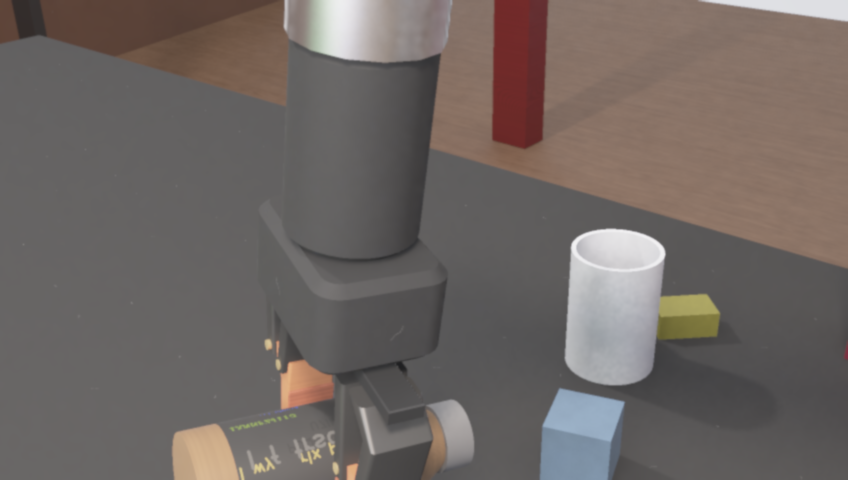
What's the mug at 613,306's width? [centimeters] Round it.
That'd be about 6 cm.
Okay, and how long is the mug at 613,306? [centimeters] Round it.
It's about 11 cm long.
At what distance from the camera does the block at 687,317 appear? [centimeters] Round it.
It's about 73 cm away.
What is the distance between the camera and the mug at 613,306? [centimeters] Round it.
I'd estimate 66 cm.
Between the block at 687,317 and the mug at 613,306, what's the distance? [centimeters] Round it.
Just about 10 cm.
